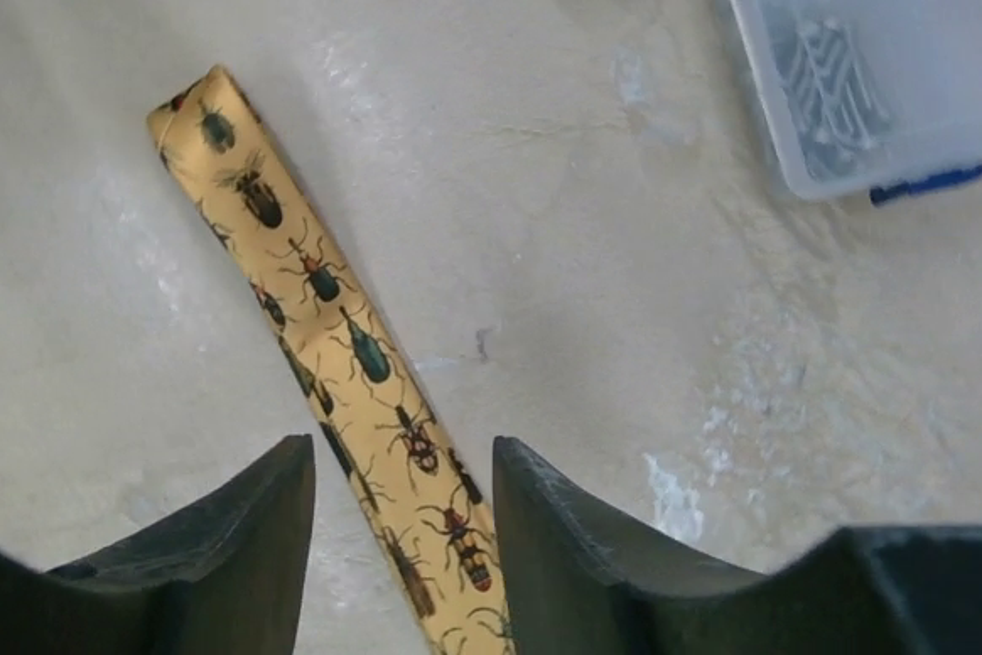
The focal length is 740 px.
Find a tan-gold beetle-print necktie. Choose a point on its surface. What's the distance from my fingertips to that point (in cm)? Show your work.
Where the fingertips would meet: pixel (399, 440), depth ≈ 14.6 cm
Tan-gold beetle-print necktie: pixel (415, 490), depth ≈ 26.5 cm
Forward = object depth − fingertip depth = 26.5 − 14.6 = 11.9 cm
Right of the fingertips ≈ 0.4 cm
Down from the fingertips ≈ 4.8 cm
Distance = √(forward² + right² + down²) = √(11.9² + 0.4² + 4.8²) = 12.8 cm
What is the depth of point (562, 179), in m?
0.281
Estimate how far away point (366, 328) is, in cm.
27.7
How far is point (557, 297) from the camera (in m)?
0.276
